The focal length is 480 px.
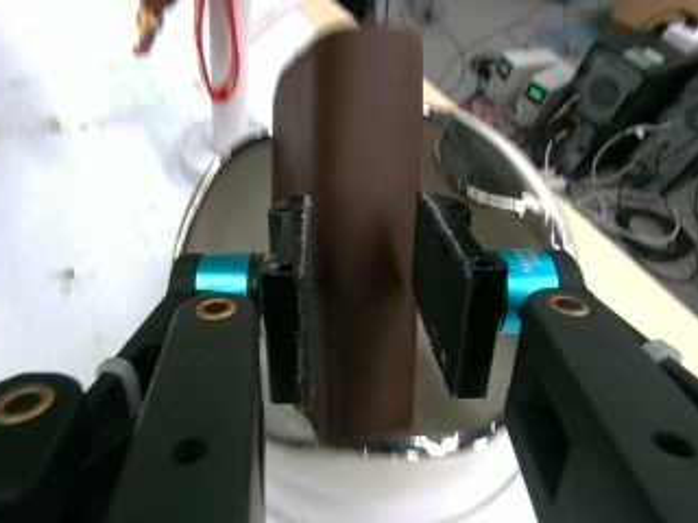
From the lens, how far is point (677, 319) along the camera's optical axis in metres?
0.291

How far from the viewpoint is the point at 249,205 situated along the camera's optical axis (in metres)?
0.174

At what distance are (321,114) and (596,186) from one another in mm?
1492

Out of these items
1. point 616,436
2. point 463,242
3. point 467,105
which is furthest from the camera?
point 467,105

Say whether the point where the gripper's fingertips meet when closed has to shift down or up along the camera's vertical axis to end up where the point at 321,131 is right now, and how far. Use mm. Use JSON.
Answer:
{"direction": "up", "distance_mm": 35}

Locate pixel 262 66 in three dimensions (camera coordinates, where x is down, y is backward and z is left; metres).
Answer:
(-0.151, -0.364, 0.067)

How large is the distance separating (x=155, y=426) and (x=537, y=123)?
1507mm

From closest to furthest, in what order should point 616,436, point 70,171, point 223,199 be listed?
point 616,436 < point 223,199 < point 70,171

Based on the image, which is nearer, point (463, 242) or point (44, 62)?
point (463, 242)

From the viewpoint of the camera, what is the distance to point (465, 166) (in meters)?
0.164

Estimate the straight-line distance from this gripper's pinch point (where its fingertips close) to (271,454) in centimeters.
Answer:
9.9

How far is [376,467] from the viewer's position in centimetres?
18.3

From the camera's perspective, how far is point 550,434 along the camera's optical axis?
0.244 ft

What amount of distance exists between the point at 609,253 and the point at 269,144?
249mm

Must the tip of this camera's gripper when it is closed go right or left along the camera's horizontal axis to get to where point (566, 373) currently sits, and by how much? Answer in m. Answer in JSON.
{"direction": "right", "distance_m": 0.025}

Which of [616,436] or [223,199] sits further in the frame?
[223,199]

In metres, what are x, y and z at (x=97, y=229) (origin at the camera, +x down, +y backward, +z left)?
(-0.017, -0.242, 0.132)

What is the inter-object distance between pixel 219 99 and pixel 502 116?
1570mm

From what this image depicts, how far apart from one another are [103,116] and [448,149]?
23.8cm

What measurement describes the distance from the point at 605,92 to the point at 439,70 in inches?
25.17

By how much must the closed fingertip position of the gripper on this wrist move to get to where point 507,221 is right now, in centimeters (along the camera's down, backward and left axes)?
(-1.9, -3.9, -4.6)

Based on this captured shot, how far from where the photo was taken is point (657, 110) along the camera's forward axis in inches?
52.35

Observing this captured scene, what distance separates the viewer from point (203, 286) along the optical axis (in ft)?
0.280

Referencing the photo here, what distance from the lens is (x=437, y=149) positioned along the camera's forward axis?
6.66 inches

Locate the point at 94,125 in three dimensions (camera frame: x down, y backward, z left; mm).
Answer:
(-86, -290, 160)

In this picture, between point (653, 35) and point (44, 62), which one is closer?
point (44, 62)

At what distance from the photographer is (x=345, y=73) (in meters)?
0.103
